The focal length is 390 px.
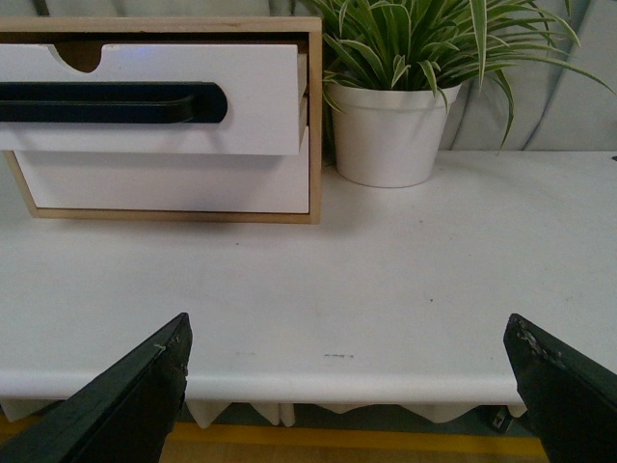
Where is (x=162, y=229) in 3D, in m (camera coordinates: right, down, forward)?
(-0.168, -0.008, 0.438)

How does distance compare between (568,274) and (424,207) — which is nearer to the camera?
(568,274)

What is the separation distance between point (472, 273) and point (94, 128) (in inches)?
13.93

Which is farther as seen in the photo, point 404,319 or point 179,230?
point 179,230

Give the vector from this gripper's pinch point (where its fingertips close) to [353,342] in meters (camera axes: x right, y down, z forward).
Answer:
(0.026, 0.059, 0.191)

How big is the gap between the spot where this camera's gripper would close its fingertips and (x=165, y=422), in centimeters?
4.7

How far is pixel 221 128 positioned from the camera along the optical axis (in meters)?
0.295

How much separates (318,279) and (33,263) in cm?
29.0

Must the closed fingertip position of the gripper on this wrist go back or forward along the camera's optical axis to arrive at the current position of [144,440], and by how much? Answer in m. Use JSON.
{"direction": "back", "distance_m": 0.023}

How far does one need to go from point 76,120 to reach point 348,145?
1.073 feet

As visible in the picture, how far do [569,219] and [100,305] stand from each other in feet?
1.681

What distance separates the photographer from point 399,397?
10.23 inches

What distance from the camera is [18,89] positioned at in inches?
11.18

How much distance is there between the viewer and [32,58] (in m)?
0.283

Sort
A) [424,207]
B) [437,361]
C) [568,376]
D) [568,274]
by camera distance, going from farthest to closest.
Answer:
1. [424,207]
2. [568,274]
3. [437,361]
4. [568,376]

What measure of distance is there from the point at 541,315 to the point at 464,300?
6.1cm

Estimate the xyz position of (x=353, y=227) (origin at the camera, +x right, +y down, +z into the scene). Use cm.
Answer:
(5.1, -1.0, 44.1)

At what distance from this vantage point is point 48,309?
1.080 feet

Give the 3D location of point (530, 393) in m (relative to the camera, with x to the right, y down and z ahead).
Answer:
(0.052, 0.037, 0.089)

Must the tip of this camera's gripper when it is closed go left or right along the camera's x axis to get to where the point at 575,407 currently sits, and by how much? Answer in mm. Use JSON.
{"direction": "right", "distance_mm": 46}

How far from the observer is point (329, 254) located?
394mm

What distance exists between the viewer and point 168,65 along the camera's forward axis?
0.276 metres

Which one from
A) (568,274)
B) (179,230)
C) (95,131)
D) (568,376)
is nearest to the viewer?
(568,376)

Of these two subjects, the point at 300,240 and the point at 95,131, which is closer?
the point at 95,131

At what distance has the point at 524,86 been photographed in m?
0.582

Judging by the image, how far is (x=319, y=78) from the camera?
0.358m

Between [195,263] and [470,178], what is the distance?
404 mm
